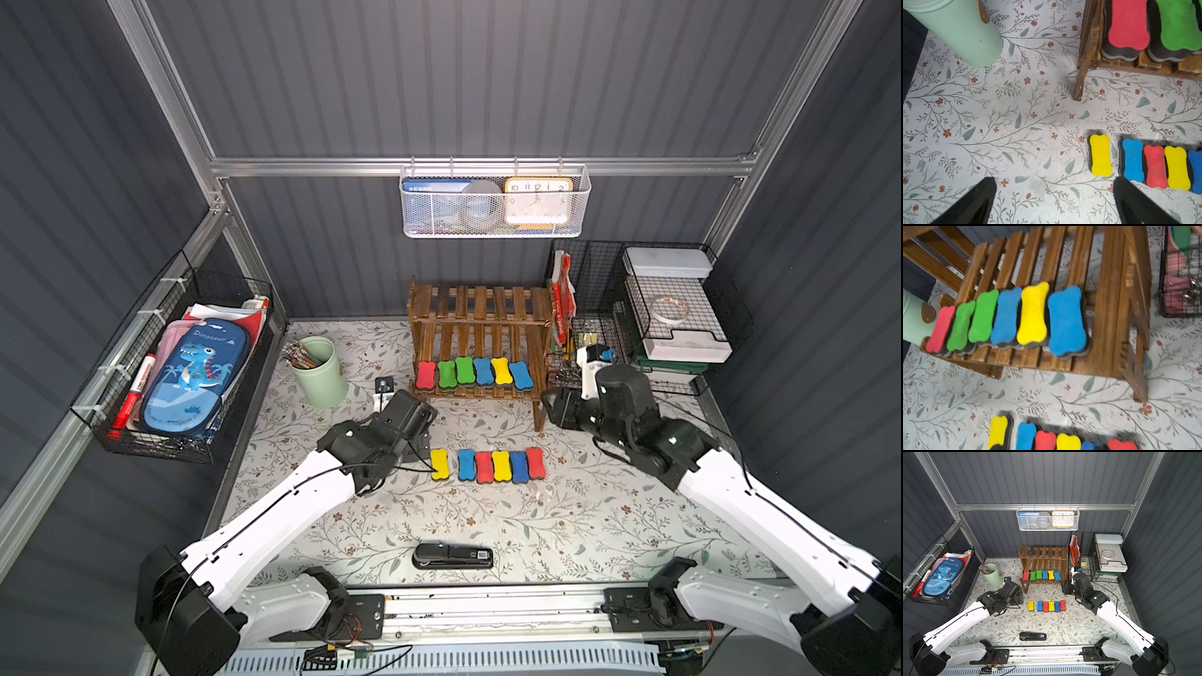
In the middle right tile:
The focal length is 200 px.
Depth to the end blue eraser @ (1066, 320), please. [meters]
Approximately 0.208 m
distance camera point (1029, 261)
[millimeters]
Approximately 300 mm
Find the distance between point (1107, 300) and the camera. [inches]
Approximately 8.5 in
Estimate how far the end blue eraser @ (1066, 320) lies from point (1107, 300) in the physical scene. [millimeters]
Approximately 48 mm
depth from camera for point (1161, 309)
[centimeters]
Approximately 31.3 cm
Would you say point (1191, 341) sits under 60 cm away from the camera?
Yep
